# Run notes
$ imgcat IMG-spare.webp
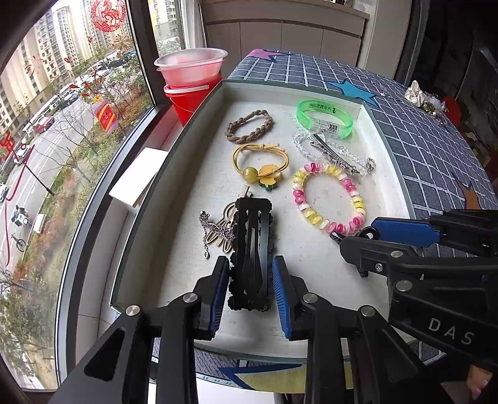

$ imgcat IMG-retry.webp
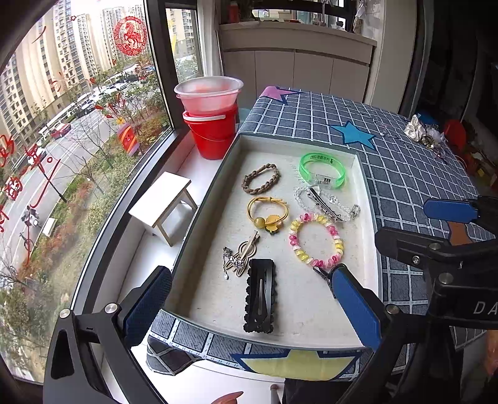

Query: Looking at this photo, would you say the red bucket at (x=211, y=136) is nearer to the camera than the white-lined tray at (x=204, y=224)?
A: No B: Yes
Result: A
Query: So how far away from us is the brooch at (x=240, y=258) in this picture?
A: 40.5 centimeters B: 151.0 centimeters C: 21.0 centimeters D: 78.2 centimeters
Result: C
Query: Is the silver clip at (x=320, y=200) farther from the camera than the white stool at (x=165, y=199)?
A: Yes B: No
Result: B
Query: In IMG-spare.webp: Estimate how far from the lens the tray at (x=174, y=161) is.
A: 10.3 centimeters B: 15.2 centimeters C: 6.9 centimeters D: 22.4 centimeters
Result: B
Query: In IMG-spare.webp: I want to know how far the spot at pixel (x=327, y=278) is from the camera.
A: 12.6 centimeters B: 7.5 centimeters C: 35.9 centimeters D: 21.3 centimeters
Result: A
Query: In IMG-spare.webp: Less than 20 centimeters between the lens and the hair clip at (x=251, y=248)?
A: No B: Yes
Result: B
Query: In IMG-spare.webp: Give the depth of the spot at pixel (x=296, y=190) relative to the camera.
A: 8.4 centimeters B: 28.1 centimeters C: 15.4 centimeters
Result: C
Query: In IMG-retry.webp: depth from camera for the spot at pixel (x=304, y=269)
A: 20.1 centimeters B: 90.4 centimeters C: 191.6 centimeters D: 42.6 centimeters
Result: A
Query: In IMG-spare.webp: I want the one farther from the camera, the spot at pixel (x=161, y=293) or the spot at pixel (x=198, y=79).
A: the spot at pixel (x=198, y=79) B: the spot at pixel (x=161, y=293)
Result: A
